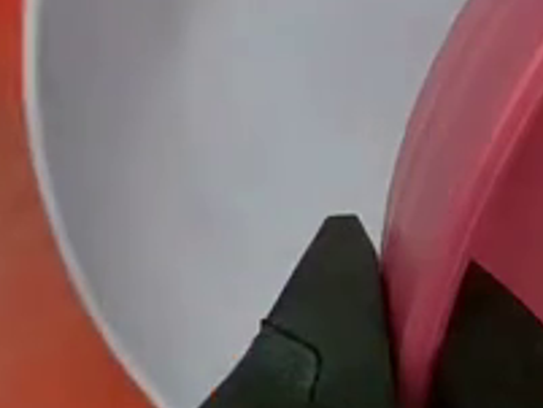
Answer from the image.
- Does the spot at pixel (131,330) fall at a range of less than 100mm from the camera?
- no
- Estimate the camera's range to the spot at pixel (493,325). Measure in millimeters. A rough figure will do. Tell me briefly.
- I'd say 77mm.
- Which is the far one, the spot at pixel (503,20) or the spot at pixel (131,106)? Tell me briefly.
- Looks like the spot at pixel (131,106).
